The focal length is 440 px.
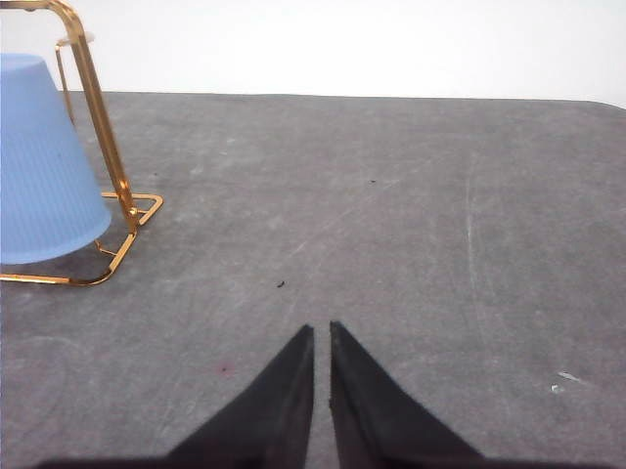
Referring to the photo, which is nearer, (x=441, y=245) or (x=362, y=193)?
(x=441, y=245)

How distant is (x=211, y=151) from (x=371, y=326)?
31.4 cm

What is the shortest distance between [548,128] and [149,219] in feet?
1.625

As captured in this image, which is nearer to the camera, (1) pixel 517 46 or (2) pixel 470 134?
(2) pixel 470 134

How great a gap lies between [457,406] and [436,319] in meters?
0.063

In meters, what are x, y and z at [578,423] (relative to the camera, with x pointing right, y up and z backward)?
(0.130, -0.097, -0.225)

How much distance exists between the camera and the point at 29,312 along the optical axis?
0.950ft

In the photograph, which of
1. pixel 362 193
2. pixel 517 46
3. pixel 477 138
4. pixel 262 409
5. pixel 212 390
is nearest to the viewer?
pixel 262 409

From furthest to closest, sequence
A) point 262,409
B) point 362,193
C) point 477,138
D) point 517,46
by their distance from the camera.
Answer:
point 517,46
point 477,138
point 362,193
point 262,409

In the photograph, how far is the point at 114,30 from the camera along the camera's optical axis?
0.651 metres

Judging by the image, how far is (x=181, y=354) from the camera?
0.261m

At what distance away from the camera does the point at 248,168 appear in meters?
0.469

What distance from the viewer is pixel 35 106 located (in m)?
0.244

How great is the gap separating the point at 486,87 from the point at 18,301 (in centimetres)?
64.4

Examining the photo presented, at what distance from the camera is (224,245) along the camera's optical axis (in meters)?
0.353

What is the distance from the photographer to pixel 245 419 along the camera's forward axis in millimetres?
77

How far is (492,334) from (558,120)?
44.3 cm

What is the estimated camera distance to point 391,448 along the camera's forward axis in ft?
0.226

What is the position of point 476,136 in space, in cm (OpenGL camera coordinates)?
(19.2, 12.0, -54.8)

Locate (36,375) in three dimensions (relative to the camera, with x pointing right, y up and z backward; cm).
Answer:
(-15.9, -7.9, -24.7)

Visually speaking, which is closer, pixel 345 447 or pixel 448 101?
pixel 345 447

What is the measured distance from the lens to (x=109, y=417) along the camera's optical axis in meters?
0.226

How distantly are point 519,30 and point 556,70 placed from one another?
84 millimetres
